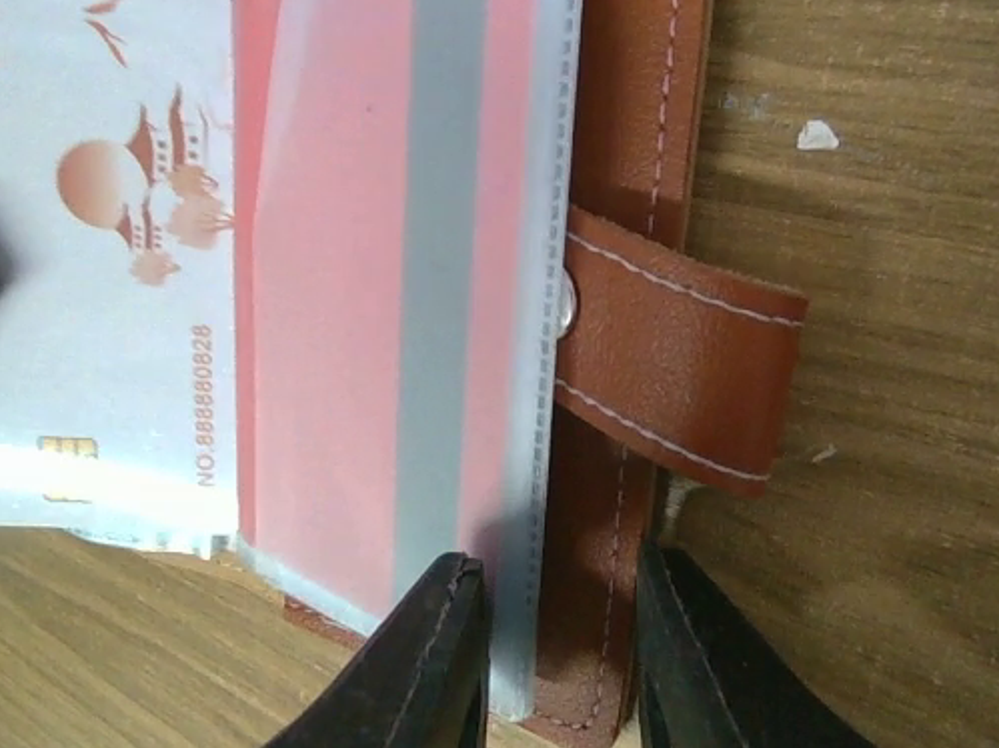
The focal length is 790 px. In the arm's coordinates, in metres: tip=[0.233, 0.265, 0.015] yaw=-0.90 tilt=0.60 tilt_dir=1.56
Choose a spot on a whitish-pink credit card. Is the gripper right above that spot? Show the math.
Whitish-pink credit card: pixel (407, 53)
Going straight down, the gripper lands at: (563, 596)
Offset right in the picture ≈ -0.014 m
Offset up in the picture ≈ 0.065 m
Picture right, in the arm's axes = (cos(yaw), sin(yaw)) = (cos(-0.90), sin(-0.90)) = (0.622, -0.783)
Picture up, in the arm's axes = (-sin(yaw), cos(yaw)) = (0.783, 0.622)
Move = offset right × picture right + offset up × picture up = -0.014 × (0.622, -0.783) + 0.065 × (0.783, 0.622) = (0.042, 0.051) m
New position = tip + move = (0.233, 0.265) + (0.042, 0.051) = (0.275, 0.316) m
Distance to move = √(0.042² + 0.051²) = 0.066 m
Lined up (within 0.02 m)? 0.066 ≥ 0.02, so no
